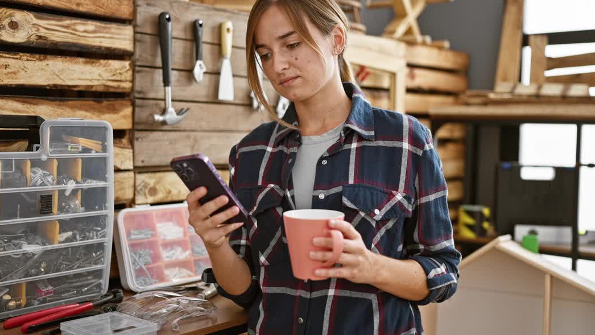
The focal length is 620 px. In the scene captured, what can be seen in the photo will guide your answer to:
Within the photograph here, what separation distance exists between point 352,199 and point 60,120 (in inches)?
29.3

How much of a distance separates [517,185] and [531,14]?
1159 mm

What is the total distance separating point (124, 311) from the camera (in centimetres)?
152

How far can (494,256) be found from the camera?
218 centimetres

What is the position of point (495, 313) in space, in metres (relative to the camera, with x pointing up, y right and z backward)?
(-0.51, 0.69, -2.16)

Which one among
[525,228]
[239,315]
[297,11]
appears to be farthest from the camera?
[525,228]

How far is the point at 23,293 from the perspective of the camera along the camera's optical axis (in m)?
1.50

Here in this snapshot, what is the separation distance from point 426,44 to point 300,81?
86.7 inches

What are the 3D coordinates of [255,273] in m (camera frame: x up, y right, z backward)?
(-0.25, -0.10, -1.48)

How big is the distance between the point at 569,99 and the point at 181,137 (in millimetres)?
1966

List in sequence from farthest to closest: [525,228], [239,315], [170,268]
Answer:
[525,228] > [170,268] > [239,315]

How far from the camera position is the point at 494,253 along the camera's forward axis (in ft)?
7.15

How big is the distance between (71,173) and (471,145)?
2603 millimetres

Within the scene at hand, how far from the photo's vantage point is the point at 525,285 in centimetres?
210

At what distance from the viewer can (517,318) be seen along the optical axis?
212 centimetres

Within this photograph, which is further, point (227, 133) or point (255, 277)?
point (227, 133)

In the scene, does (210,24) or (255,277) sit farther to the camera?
(210,24)

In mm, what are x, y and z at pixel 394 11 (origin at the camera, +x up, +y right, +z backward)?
(912, 566, -3588)

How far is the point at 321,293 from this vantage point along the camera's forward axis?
1.34 metres

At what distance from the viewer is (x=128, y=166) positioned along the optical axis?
1.88m

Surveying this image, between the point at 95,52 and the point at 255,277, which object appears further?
the point at 95,52

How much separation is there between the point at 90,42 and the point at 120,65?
0.37 ft

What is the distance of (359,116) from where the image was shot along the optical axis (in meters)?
1.39
